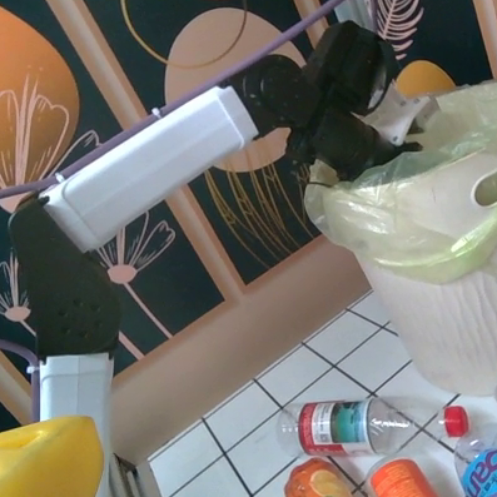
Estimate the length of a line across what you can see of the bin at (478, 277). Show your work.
Physical size ≈ 31.6 cm
Edge pixels: (417, 113), (496, 383)
Size in pixels = √((496 - 417)² + (383 - 113)²) = 281 px
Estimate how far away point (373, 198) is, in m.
0.457
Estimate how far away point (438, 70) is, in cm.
80.0
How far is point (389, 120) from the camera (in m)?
0.520
